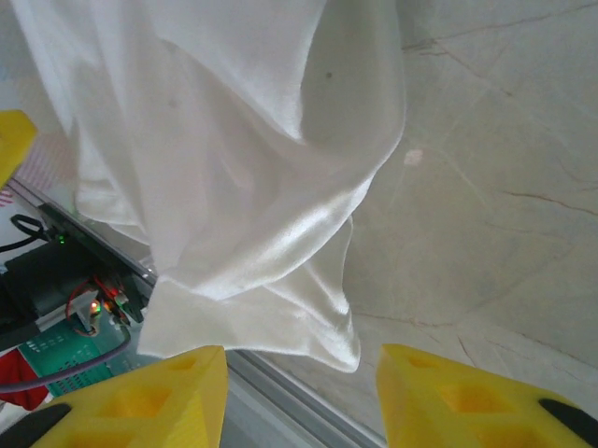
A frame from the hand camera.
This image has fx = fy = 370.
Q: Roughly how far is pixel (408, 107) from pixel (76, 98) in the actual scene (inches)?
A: 6.2in
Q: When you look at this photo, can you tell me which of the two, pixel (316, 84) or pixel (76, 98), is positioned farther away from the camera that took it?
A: pixel (76, 98)
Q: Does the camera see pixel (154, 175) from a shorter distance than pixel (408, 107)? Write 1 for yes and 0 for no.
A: 0
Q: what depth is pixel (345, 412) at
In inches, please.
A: 6.8in
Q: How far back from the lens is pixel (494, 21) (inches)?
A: 2.5in
